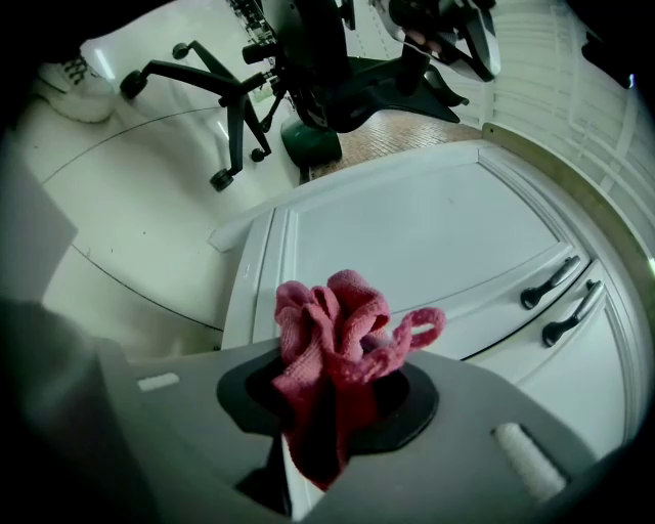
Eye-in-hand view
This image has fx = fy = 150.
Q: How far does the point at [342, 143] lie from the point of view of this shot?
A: 188.5 centimeters
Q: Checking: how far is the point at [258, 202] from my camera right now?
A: 62.7 centimeters
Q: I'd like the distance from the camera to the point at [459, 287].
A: 11.1 centimeters
